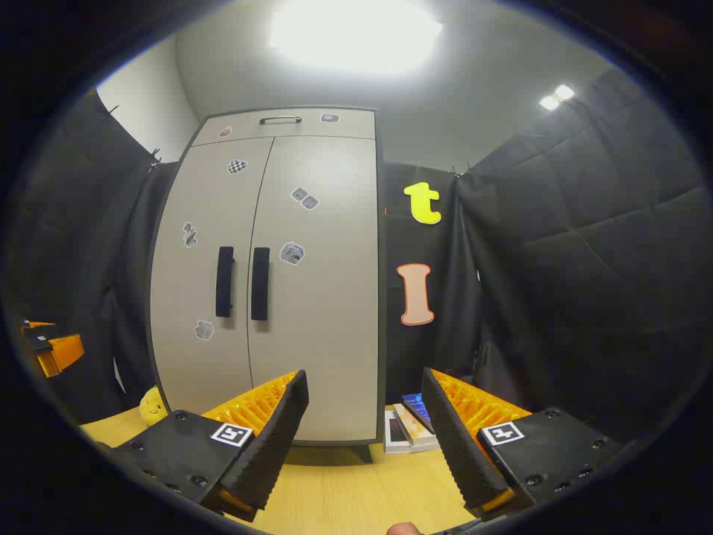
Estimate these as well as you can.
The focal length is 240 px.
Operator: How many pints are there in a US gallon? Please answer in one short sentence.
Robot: There are eight pints in a US gallon.
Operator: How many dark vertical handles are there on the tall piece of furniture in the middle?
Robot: There are two dark vertical handles.
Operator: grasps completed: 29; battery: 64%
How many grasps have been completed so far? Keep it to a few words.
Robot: 29 grasps
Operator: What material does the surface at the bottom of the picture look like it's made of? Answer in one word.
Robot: Wood
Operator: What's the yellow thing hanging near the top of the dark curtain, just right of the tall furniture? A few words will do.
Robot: A yellow letter t
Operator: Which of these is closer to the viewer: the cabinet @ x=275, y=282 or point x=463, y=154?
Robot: The cabinet @ x=275, y=282.
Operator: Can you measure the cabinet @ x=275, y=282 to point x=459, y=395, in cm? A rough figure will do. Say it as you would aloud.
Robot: Thirty-nine centimetres.
